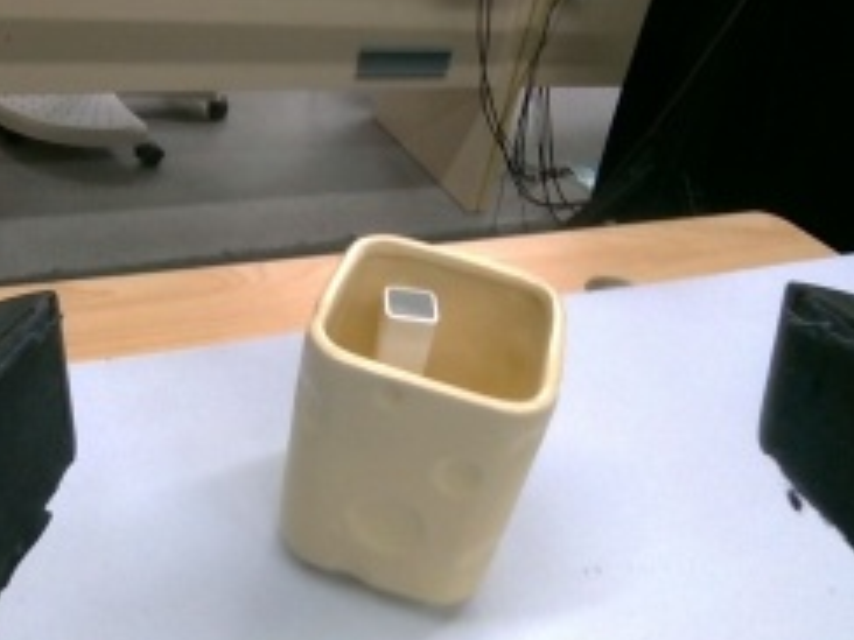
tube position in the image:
[404, 326]
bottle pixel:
not in this picture
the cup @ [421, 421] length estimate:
126 mm
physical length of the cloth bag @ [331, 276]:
not in frame
